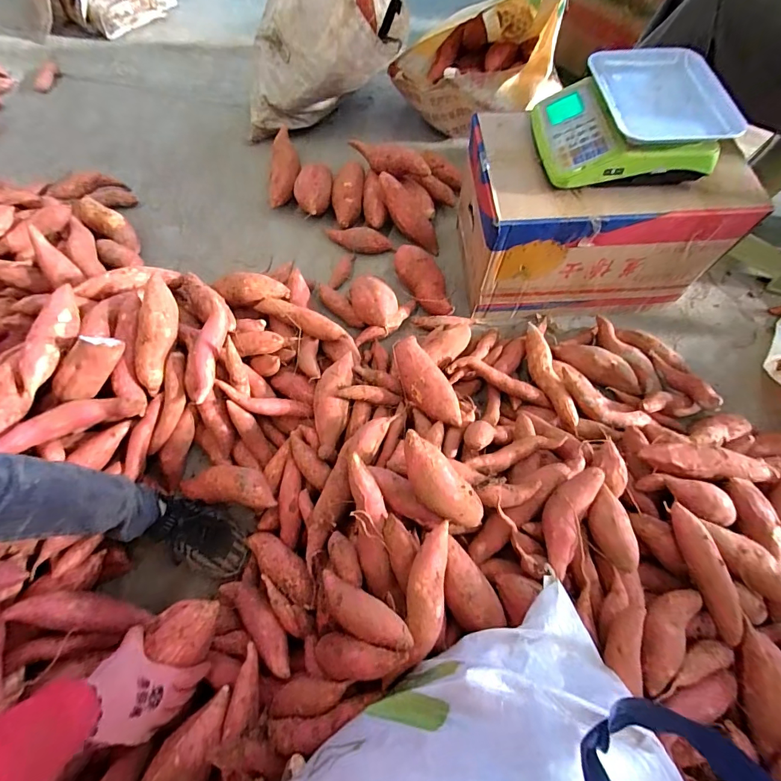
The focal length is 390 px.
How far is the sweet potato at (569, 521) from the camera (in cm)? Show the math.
Edges: (598, 467), (555, 575)
Real size ~ 15.8 cm
Size in pixels = sqrt((598 - 555)**2 + (575 - 467)**2) = 116 px
Distance = focal length * real size / size in pixels = 390 * 15.8 / 116 = 53.1 cm
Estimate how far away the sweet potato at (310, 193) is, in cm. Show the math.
Edges: (312, 163), (312, 216)
Real size ~ 13.4 cm
Size in pixels = 216 - 163 = 53 px
Distance = focal length * real size / size in pixels = 390 * 13.4 / 53 = 98.6 cm
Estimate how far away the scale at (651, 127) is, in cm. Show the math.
Edges: (531, 133), (745, 118)
Real size ~ 34.8 cm
Size in pixels = sqrt((745 - 531)**2 + (133 - 118)**2) = 215 px
Distance = focal length * real size / size in pixels = 390 * 34.8 / 215 = 63.1 cm
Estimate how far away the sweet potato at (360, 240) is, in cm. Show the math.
Edges: (329, 239), (390, 240)
Real size ~ 14.9 cm
Size in pixels = sqrt((390 - 329)**2 + (240 - 239)**2) = 61 px
Distance = focal length * real size / size in pixels = 390 * 14.9 / 61 = 95.3 cm
